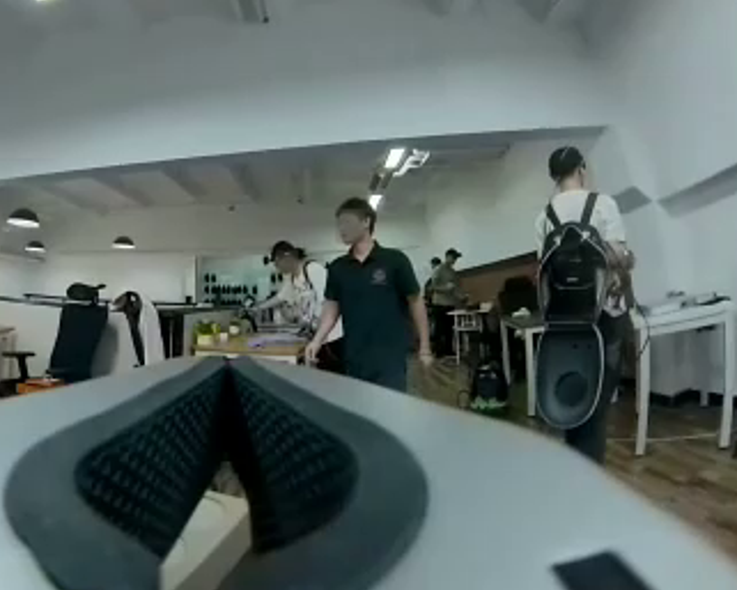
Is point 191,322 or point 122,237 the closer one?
point 191,322

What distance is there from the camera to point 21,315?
6.059 feet

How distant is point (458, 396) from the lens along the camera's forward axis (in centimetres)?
380.7

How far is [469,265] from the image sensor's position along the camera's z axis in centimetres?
601.8

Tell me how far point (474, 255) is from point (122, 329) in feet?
16.786

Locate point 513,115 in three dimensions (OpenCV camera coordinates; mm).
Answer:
(1160, -1237, 2457)

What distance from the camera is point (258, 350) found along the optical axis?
2.331 m

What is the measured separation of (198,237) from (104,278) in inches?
67.78

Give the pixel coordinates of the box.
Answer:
(200, 549)

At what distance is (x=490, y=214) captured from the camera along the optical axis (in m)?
5.195

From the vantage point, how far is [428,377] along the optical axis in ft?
15.610

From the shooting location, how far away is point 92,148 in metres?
2.012

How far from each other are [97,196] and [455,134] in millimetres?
5003

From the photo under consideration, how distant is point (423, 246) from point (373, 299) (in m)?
4.871

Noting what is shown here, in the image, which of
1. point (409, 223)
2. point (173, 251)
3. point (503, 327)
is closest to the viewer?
point (503, 327)

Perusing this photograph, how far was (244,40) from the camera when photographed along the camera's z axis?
7.118 feet

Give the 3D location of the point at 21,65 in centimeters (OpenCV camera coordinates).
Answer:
(-343.7, -221.3, 178.5)

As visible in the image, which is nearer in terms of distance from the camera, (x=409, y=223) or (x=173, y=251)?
(x=173, y=251)
